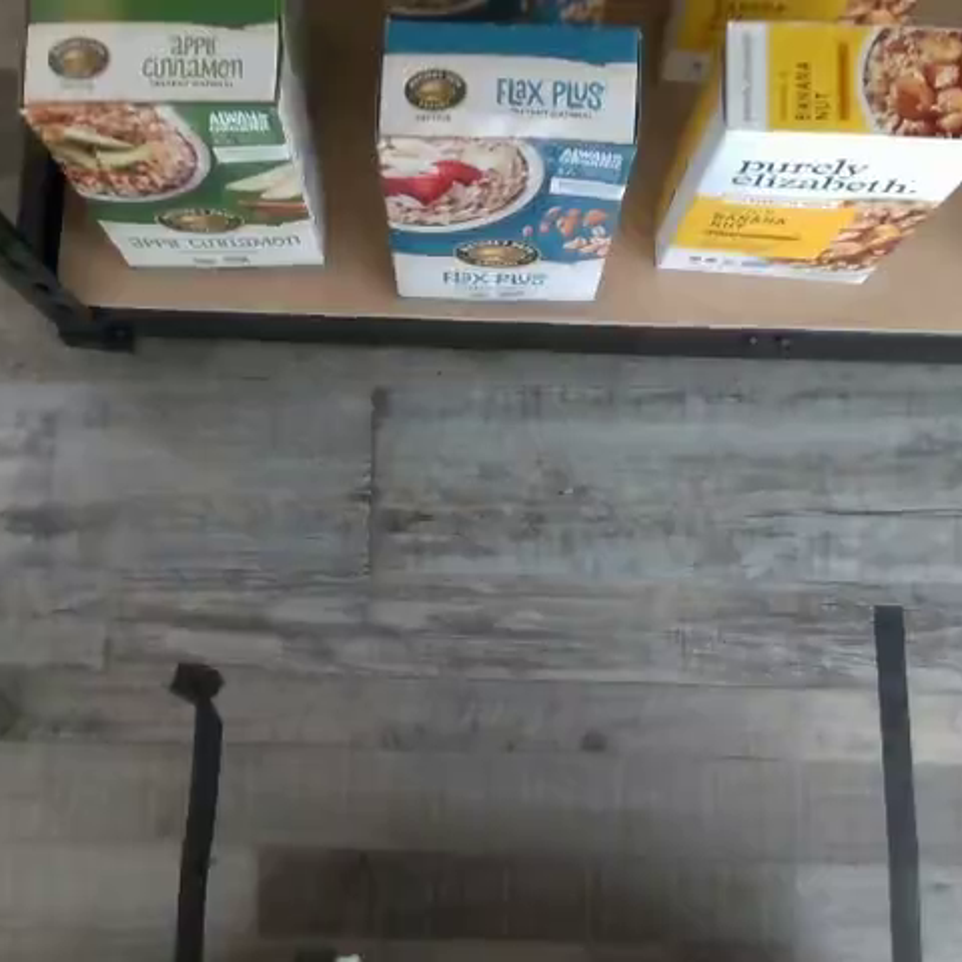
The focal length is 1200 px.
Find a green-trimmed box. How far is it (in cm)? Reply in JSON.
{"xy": [171, 141], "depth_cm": 60.6}
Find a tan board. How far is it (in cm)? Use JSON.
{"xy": [902, 301], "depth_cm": 76.7}
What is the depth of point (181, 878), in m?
0.804
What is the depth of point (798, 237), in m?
0.694
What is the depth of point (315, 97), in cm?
79.5
